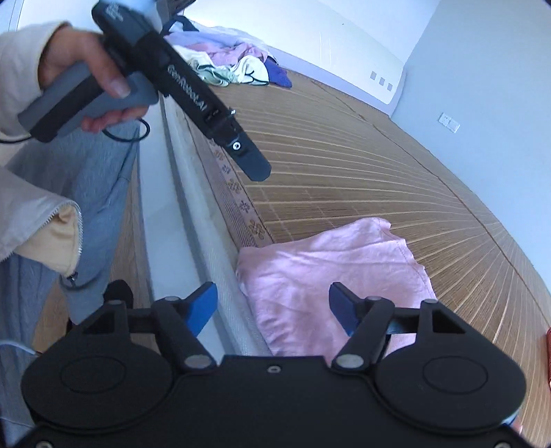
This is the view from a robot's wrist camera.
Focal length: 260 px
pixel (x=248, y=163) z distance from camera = 14.3 centimeters
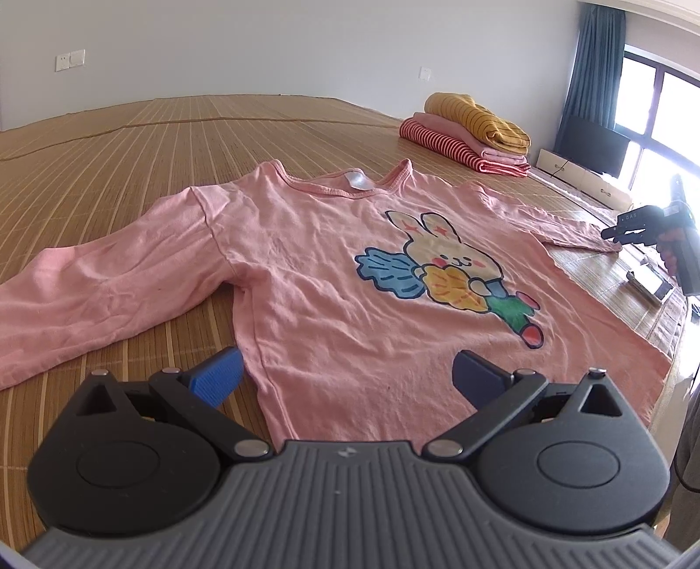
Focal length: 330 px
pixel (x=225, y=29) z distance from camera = 117.0 centimeters
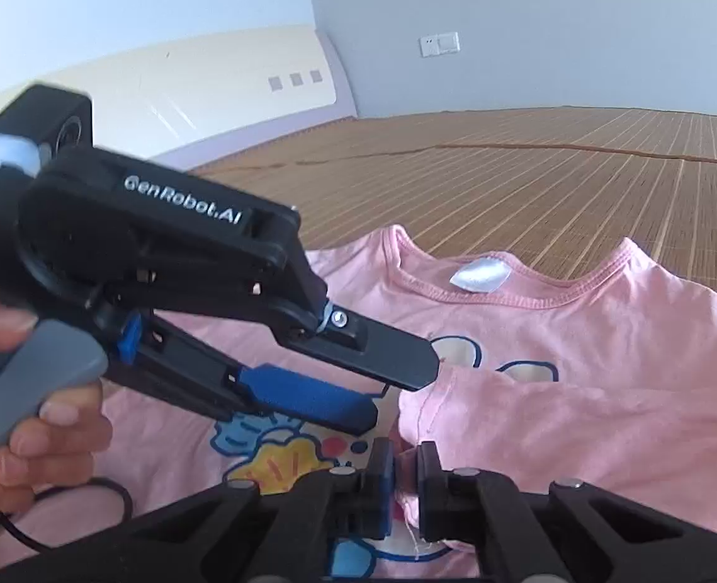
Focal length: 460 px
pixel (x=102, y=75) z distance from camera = 124.0 centimeters
